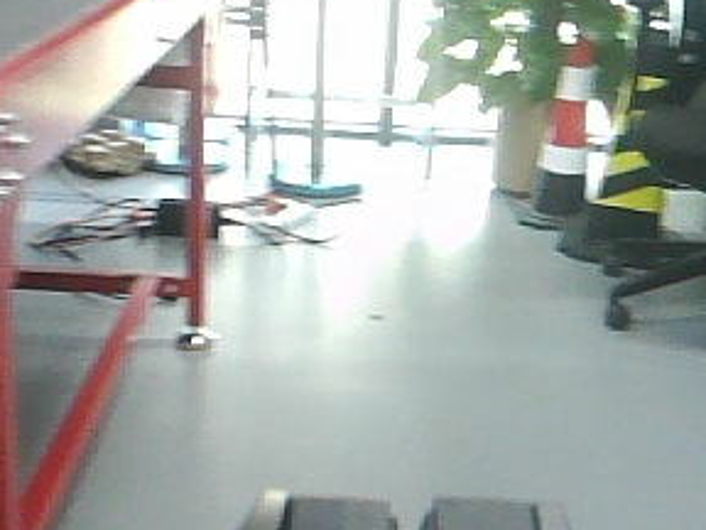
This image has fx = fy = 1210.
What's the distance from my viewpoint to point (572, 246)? approximately 3.09 meters
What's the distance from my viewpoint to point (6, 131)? approximately 1.02 meters
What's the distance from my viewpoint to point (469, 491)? approximately 1.92 meters
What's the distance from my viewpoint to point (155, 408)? approximately 2.16 meters
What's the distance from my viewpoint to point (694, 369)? approximately 2.43 meters
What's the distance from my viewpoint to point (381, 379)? approximately 2.32 meters
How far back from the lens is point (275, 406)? approximately 2.19 meters
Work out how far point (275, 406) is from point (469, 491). approximately 0.44 meters
